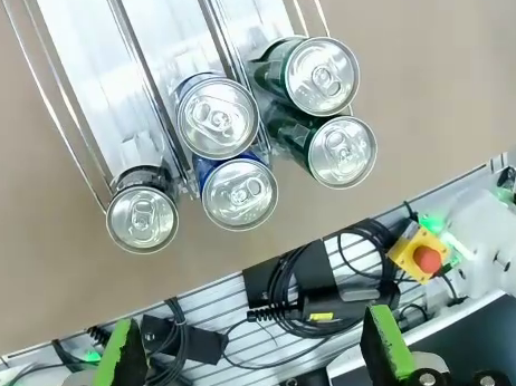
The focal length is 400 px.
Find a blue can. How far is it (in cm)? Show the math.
Pixel: (238, 186)
Edges: (201, 195), (278, 187)
Apparent size = √((278 - 201)² + (195 - 187)²) = 77 px
Real size ≈ 5.1 cm
Distance from the camera = focal length · real size / apparent size = 400 · 5.1 / 77 = 26.5 cm
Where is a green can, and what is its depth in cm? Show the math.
Pixel: (337, 150)
Edges: (313, 177), (323, 118)
Apparent size = √((323 - 313)² + (177 - 118)²) = 60 px
Real size ≈ 4.0 cm
Distance from the camera = focal length · real size / apparent size = 400 · 4.0 / 60 = 26.7 cm
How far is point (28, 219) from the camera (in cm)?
39.8
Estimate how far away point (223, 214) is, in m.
0.27
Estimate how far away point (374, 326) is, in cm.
12.8
